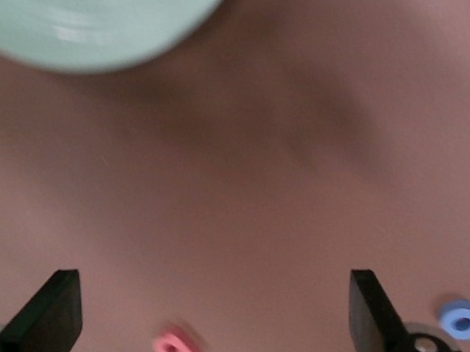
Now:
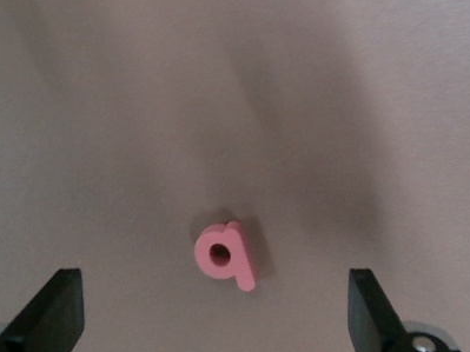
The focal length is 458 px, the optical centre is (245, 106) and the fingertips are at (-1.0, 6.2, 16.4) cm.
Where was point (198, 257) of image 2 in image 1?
[156, 349]
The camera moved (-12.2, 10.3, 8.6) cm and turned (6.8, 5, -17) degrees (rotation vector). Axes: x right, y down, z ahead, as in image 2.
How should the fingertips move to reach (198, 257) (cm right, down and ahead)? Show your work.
Same point in image 1: (156, 349)
Lens distortion: small
Without the rotation = (156, 349) rotated by (-6.8, -5, 17) degrees = (23, 384)
Shift in x = 23 - 198 = -175 px
Pixels from centre = 23 - 245 = -222 px
Depth = (focal length · move right - pixels from centre · move ahead) / shift = (458 · (-12.2) - (-222) · 8.6) / (-175) = (-5587.6 - (-1909.2)) / (-175) = -3678.4 / (-175) = 21.0 cm
Right of the camera = (x - centre x) · depth / focal length = (198 - 245) · 21.0 / 458 = -2.2 cm
Down from the camera = (y - centre y) · depth / focal length = (257 - 106) · 21.0 / 458 = 6.9 cm
Offset = (right, down, depth) - fingertips = (-2.2, 6.9, 21.0) - (-1.0, 6.2, 16.4) = (-1.2, 0.7, 4.6) cm
Between the fingers? no
